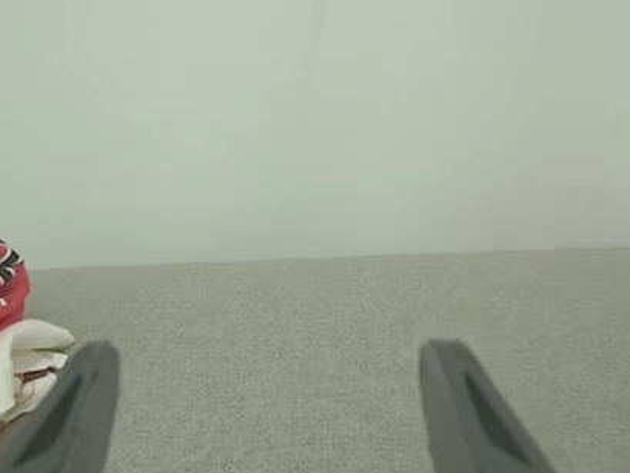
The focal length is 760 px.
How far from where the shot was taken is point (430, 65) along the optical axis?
24.16 inches

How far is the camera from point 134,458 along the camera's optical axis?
292mm

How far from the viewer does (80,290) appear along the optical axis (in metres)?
0.459

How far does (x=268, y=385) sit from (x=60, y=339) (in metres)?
0.118

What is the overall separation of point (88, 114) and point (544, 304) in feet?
1.345

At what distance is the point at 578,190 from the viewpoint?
0.644 meters

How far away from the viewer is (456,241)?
2.162 feet

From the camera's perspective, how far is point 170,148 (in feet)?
2.093

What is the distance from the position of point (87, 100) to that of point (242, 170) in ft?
0.457

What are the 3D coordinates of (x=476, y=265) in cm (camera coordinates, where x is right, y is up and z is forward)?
(9.5, -1.8, 44.5)

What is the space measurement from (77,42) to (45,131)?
7.9cm

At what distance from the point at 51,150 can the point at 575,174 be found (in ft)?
1.428

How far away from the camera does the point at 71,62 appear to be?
0.616 m

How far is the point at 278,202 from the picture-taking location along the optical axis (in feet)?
2.138

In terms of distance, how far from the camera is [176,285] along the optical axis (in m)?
0.452

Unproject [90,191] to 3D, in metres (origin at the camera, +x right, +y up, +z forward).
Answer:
(-0.193, 0.038, 0.652)

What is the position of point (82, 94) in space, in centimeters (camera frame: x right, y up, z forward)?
(-18.8, 11.5, 62.5)

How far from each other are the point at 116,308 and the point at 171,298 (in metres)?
0.033
